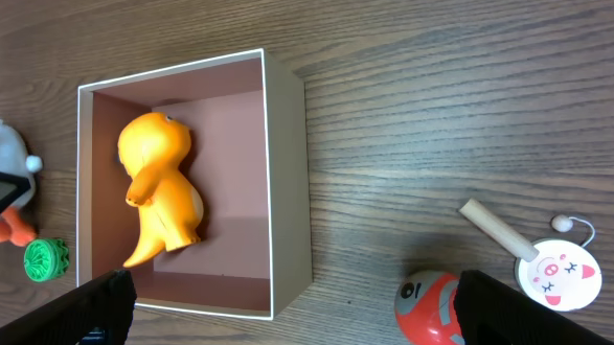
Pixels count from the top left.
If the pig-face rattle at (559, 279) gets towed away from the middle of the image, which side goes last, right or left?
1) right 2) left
2
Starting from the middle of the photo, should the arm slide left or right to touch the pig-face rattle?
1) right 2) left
1
